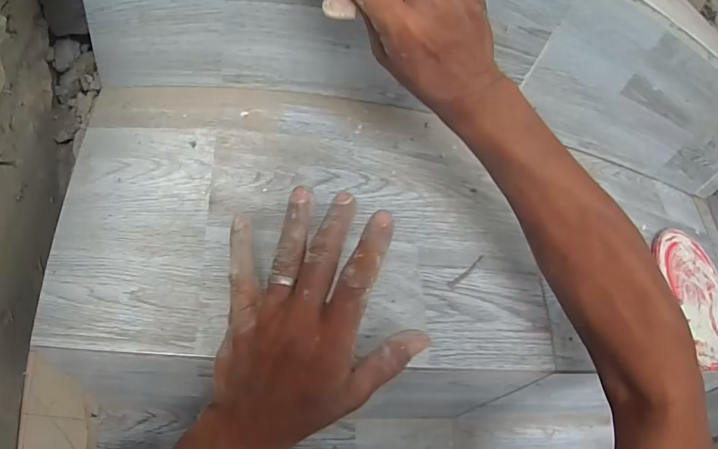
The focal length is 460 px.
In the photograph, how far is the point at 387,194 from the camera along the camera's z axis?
0.388m

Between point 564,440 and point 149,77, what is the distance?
65.5 centimetres

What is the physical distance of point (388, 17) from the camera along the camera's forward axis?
0.244 m

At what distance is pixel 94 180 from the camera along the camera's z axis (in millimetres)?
323

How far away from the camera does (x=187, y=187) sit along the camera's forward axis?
0.339 meters

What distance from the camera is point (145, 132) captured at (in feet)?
1.183

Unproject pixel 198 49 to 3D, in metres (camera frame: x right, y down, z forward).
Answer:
(-0.130, -0.159, 0.368)

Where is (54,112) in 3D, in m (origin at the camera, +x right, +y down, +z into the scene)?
(-0.286, -0.125, 0.371)

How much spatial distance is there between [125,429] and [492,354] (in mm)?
369

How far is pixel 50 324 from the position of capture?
252 millimetres

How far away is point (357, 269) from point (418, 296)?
4.16 inches

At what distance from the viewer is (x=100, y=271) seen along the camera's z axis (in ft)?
0.927

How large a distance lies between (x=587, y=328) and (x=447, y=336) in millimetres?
106

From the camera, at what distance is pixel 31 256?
13.02 inches

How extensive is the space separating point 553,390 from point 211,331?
19.21 inches

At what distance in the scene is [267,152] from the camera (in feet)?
1.238

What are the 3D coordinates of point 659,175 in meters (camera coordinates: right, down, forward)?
(0.445, -0.094, 0.566)
